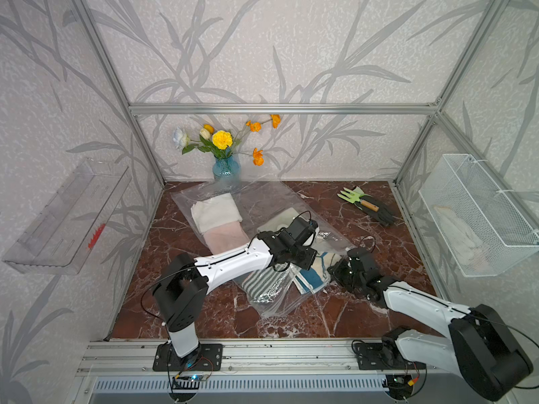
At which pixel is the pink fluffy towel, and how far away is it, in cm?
(226, 236), 100.6 cm
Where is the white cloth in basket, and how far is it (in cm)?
(470, 251), 73.9 cm
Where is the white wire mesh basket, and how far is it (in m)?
(492, 238), 0.610 m
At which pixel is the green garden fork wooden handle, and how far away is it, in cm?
(365, 203), 111.9 cm
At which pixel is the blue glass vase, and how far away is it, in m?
(224, 170), 1.128 m
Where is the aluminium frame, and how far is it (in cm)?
(437, 113), 95.6 cm
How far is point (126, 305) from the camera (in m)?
0.858
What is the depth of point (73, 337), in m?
0.723
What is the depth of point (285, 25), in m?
0.776
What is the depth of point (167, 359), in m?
0.741
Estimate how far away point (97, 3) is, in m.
0.723
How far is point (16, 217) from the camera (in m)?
0.560
